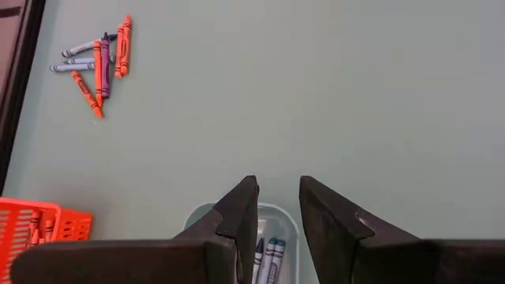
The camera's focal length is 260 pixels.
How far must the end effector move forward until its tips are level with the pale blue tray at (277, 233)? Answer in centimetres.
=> around 11.8 centimetres
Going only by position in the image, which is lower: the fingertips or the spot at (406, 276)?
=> the spot at (406, 276)
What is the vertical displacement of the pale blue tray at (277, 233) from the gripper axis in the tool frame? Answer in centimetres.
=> 12.0 centimetres down
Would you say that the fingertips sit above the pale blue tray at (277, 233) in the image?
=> yes
